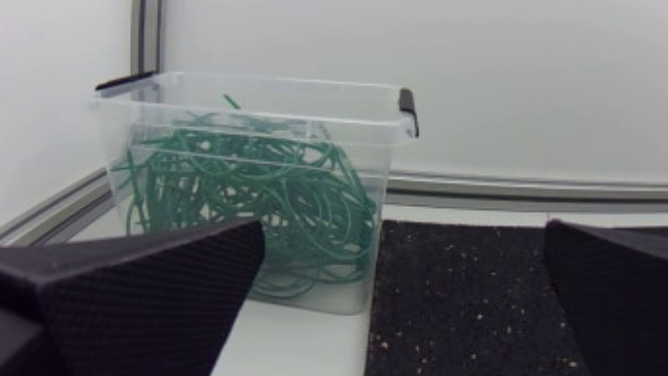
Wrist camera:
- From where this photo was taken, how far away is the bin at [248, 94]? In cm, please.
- 48.0 cm
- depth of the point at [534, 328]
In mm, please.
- 330 mm
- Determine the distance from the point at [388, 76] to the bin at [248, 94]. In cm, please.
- 21.3 cm
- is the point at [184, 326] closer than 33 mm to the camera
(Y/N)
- N
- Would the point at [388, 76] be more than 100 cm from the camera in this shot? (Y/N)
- N
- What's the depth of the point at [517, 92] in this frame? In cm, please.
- 57.4 cm
